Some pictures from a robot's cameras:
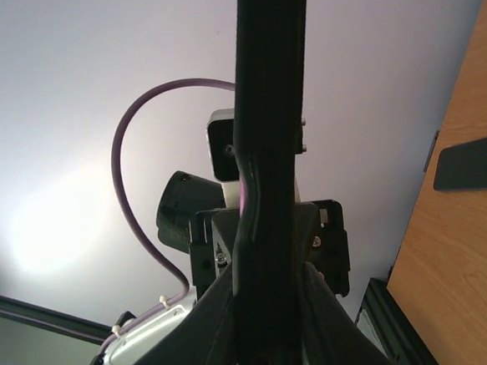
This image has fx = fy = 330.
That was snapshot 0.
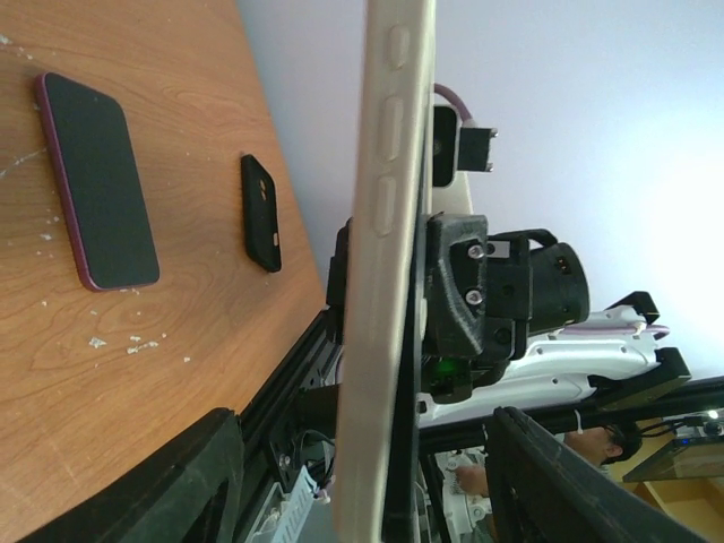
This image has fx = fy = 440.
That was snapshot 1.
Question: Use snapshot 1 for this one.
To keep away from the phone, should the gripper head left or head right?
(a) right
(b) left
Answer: (a) right

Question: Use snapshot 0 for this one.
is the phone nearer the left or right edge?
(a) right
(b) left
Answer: (a) right

